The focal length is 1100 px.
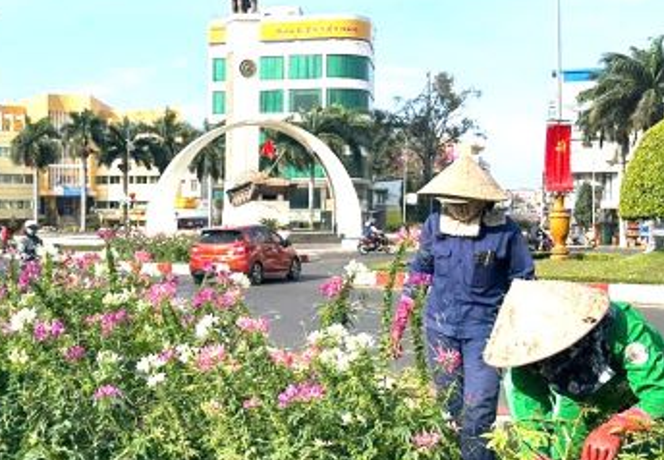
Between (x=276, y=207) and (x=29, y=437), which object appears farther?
(x=276, y=207)

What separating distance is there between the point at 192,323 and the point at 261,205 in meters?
39.9

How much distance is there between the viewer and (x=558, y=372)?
358 cm

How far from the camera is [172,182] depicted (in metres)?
41.4

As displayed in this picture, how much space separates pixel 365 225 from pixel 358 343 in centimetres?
4748

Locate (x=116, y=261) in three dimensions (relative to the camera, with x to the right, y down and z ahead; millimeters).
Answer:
(-1318, 193, 6638)

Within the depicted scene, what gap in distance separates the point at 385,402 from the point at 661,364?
34.4 inches

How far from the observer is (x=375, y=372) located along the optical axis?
3730 millimetres

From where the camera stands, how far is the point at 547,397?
12.5ft

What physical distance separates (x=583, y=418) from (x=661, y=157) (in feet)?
61.7

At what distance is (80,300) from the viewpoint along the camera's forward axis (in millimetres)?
5721

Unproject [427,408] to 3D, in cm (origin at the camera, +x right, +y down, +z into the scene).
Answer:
(29, 55, 341)

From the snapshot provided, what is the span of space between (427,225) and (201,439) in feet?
7.05

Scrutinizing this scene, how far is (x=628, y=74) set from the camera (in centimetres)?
5251

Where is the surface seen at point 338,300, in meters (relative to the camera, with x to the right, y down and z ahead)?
(0.02, 0.31, 4.92)

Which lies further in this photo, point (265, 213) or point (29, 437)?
point (265, 213)

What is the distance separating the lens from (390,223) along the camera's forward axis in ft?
237

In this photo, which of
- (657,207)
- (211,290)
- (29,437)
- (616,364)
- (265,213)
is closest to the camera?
(29,437)

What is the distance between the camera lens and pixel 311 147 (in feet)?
140

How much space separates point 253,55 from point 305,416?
45205 millimetres

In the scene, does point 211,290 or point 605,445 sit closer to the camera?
point 605,445

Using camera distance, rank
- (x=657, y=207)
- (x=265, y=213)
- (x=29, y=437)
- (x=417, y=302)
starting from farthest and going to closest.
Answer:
(x=265, y=213) → (x=657, y=207) → (x=417, y=302) → (x=29, y=437)

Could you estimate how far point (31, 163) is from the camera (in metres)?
73.3
